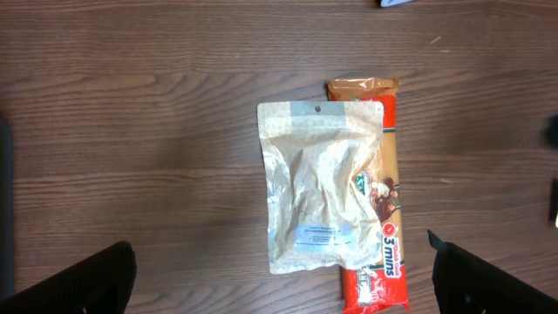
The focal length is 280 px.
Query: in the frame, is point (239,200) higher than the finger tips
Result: yes
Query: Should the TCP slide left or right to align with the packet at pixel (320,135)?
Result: right
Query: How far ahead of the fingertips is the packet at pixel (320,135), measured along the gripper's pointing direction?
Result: 27.9 cm
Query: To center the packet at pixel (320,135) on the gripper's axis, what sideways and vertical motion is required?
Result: right: 5.2 cm, down: 6.6 cm
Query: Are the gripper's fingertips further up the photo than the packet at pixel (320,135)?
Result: no
